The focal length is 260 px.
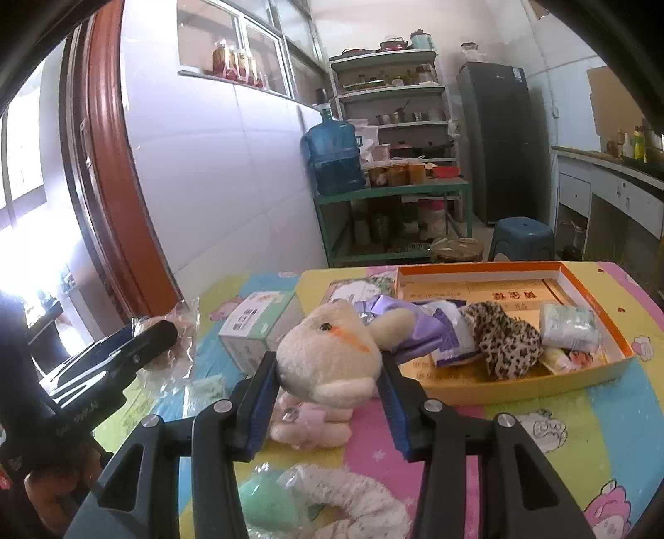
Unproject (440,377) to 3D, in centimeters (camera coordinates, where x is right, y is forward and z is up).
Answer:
(11.1, 22.6, -8.7)

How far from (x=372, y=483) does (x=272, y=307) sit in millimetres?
211

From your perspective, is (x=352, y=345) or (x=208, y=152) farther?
(x=208, y=152)

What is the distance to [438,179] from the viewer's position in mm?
1204

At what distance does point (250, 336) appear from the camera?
0.827 feet

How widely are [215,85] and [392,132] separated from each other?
1.964 metres

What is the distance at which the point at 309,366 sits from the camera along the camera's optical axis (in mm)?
96

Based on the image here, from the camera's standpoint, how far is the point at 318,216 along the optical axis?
1.331 metres

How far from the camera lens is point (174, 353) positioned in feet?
0.502

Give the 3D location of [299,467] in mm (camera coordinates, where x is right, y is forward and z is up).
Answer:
(-23, 167, -142)

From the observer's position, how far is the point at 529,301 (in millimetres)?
280

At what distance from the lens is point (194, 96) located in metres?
0.458

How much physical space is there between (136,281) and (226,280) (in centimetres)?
22.6

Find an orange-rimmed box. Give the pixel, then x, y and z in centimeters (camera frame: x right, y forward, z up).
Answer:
(477,267), at (22.8, 34.4, 3.4)

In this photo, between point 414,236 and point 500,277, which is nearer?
point 500,277

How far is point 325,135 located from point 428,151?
4.302ft

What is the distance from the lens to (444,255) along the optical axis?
95.6 centimetres

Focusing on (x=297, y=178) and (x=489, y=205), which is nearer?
(x=297, y=178)
